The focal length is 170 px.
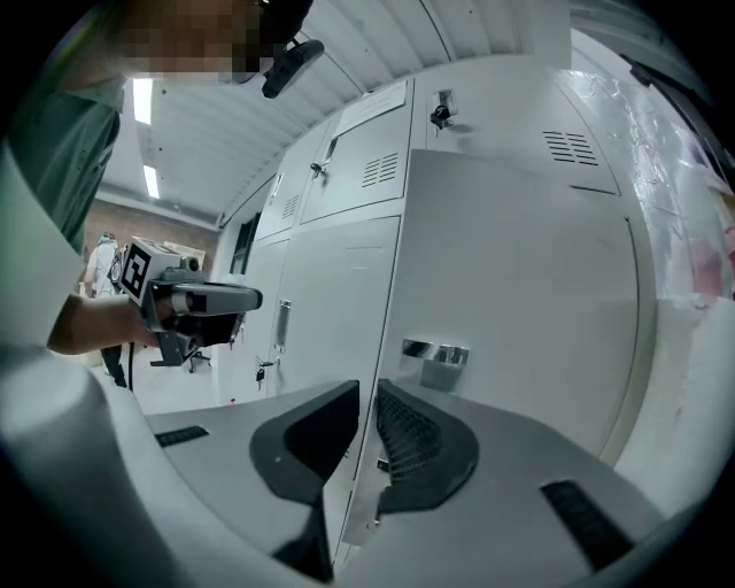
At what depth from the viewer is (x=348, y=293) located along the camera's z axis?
25.8 centimetres

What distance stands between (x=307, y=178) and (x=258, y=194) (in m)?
2.63

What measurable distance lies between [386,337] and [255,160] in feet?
9.36

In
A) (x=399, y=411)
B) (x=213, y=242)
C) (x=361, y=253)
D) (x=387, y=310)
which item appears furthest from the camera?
(x=213, y=242)

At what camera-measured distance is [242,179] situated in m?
2.11

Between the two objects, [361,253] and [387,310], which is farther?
[361,253]

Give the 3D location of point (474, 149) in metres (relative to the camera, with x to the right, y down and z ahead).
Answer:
(0.144, -0.197, 0.175)

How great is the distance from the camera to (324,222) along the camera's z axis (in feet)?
1.06

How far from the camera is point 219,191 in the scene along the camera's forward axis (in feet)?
7.59

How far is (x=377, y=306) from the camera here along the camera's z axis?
0.23m

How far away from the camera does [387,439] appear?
0.08 meters

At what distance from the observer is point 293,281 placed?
34.9 centimetres

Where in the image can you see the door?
(517, 276)

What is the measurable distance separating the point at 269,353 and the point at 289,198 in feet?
1.41

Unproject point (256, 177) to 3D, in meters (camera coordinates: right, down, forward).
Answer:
(-1.712, -1.768, 2.065)

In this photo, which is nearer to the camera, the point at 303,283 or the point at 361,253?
the point at 361,253

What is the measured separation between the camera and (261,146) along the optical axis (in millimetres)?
1509

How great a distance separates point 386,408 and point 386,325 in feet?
0.43
